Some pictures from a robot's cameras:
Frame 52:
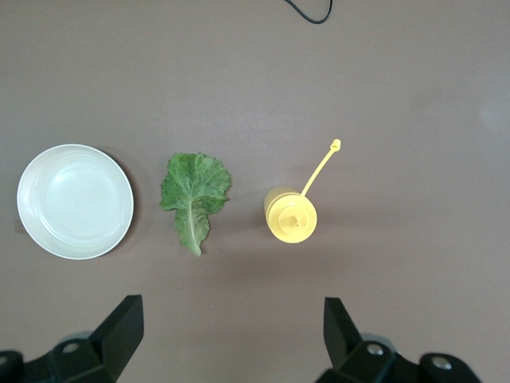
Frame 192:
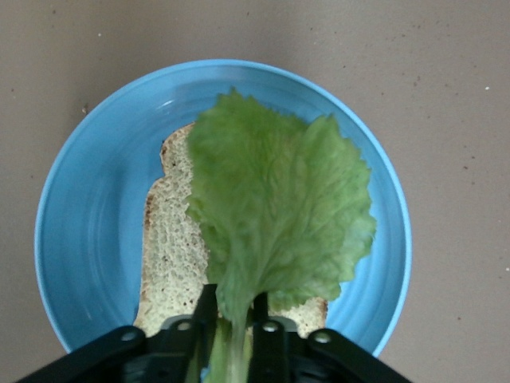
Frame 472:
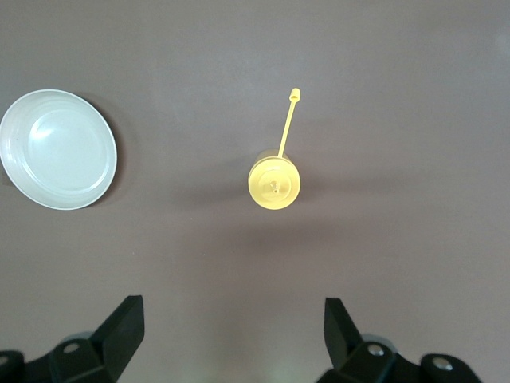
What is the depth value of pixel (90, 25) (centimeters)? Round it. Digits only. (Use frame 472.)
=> 49
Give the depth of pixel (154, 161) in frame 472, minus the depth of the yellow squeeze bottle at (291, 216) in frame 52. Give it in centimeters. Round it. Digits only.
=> 15
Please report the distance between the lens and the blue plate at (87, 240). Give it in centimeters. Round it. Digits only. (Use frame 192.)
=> 17
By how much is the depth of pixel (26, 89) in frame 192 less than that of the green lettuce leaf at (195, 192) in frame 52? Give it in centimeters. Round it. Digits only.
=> 35
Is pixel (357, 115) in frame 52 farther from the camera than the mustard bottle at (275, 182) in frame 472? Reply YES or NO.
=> YES.
